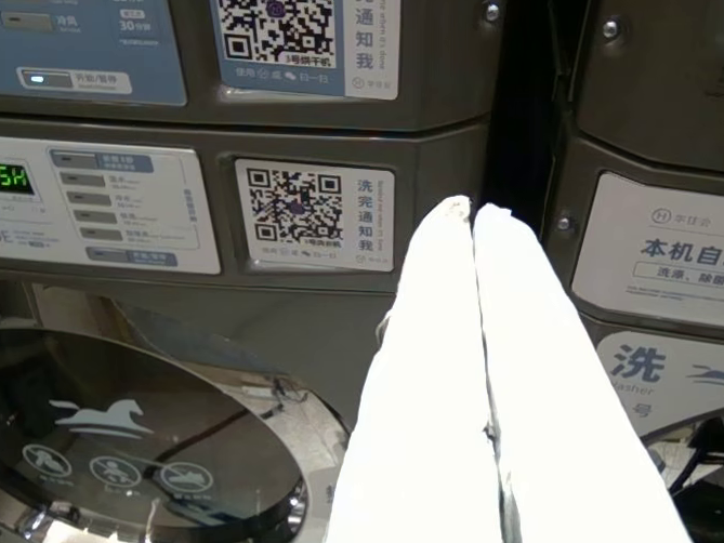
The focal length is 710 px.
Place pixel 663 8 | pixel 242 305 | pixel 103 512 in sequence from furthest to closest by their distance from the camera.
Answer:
pixel 103 512 → pixel 242 305 → pixel 663 8

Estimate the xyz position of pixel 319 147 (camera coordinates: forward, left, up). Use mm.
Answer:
(430, 25, 75)

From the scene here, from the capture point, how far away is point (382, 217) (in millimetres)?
465

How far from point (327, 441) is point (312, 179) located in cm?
30.1

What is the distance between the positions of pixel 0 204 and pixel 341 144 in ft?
0.776

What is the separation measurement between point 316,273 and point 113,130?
0.528 feet

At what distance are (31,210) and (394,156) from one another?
245mm

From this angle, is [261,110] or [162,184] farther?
[162,184]

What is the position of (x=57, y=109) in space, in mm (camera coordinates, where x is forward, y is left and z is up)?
(424, 176, 94)

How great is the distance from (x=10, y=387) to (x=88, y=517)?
20.8 cm

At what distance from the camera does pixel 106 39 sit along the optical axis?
38.9 cm

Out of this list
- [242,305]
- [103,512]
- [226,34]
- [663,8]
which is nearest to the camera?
[663,8]

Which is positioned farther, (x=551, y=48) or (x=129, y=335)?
(x=129, y=335)

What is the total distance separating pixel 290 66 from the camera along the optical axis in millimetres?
394

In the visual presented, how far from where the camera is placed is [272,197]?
1.521ft

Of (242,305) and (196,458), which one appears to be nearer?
(242,305)

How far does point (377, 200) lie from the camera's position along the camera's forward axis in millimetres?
456

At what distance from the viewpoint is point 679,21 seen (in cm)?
34.2

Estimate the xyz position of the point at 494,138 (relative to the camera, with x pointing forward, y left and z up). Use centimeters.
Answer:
(46.2, -8.7, 8.7)

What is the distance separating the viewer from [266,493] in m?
0.749

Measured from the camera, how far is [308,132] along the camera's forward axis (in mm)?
425

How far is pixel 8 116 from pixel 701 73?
39.4cm

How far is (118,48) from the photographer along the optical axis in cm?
39.1
